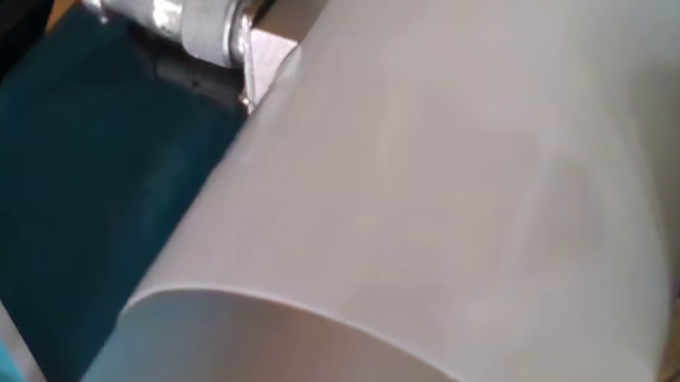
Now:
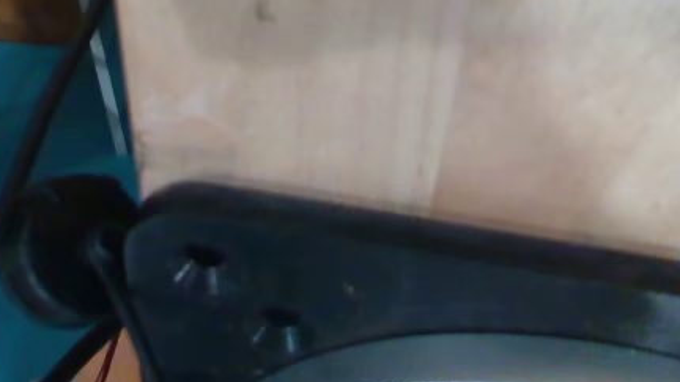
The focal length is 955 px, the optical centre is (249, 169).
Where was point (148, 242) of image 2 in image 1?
out of view
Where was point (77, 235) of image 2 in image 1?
out of view
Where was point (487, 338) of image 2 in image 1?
out of view
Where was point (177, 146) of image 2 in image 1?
out of view
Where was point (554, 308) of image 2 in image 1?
out of view
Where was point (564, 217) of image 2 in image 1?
out of view
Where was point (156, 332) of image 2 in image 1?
out of view
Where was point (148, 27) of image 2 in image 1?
out of view
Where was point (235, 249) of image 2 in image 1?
out of view
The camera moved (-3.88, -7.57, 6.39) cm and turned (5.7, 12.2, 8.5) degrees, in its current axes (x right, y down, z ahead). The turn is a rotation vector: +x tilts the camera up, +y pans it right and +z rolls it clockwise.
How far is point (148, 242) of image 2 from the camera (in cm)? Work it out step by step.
Same point in image 1: out of view, so can't triangulate
Estimated depth ≈ 13.6 cm
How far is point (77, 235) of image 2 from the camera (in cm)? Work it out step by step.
Same point in image 1: out of view, so can't triangulate
Estimated depth ≈ 14.6 cm
